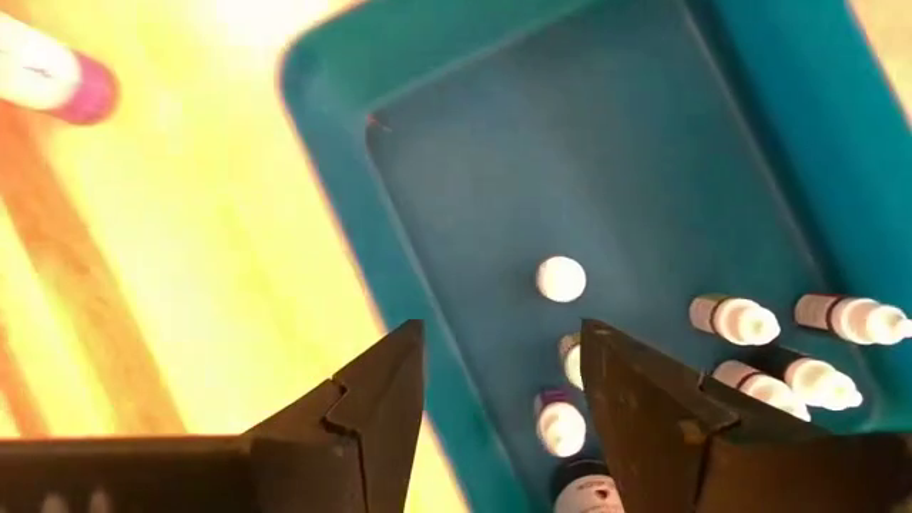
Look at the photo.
Scanning the image right to left, which of the white cap at [562, 275] or the white-capped bottle at [865, 321] would the arm reach last? Return JSON.
Answer:
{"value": "the white cap"}
The arm sets a ruler down so it separates the white-capped bottle at [865, 321] from the white cap at [562, 275]. Which side of the ruler is the white cap at [562, 275] on in the image, right or left? Return JSON.
Answer:
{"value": "left"}
